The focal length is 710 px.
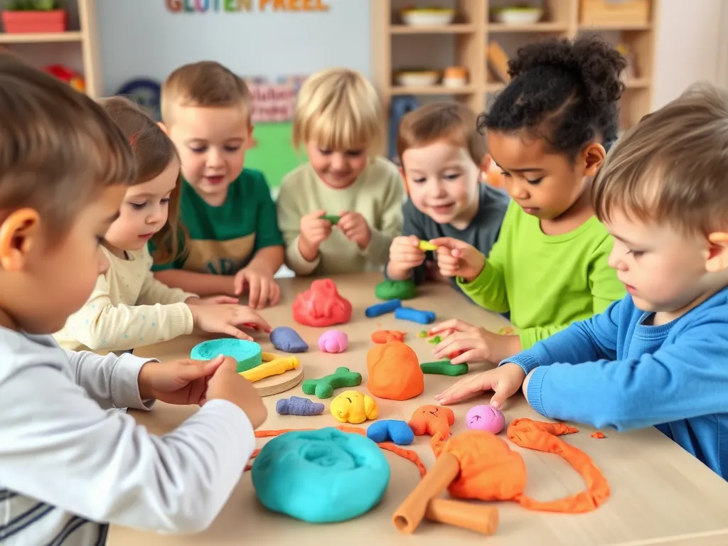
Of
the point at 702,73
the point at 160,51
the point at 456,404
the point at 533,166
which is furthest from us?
the point at 702,73

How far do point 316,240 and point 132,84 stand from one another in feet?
6.27

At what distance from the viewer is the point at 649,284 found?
0.85 m

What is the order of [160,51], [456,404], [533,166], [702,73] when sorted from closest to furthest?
[456,404], [533,166], [160,51], [702,73]

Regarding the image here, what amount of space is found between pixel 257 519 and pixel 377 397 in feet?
1.02

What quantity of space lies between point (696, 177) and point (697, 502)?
1.15 feet

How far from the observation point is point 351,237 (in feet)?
5.34

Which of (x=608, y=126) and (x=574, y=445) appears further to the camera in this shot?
(x=608, y=126)

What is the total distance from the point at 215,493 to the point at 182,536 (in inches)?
2.6

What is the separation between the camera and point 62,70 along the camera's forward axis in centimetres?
303

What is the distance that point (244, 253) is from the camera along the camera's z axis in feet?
5.59

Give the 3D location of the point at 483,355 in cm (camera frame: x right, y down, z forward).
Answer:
(18, 12, 108)

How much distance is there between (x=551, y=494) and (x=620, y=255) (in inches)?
12.6

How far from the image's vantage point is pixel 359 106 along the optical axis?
174 centimetres

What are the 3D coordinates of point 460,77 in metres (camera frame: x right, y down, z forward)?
(0.44, -0.89, 3.27)

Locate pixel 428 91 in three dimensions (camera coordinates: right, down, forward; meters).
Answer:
(0.29, -0.83, 3.24)

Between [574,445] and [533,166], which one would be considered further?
[533,166]

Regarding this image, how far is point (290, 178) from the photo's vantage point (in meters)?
1.84

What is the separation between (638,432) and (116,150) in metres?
0.66

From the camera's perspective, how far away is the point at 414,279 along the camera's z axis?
154cm

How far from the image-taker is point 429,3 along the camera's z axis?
342 centimetres

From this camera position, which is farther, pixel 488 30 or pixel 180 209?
pixel 488 30

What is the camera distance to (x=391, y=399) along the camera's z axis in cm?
96
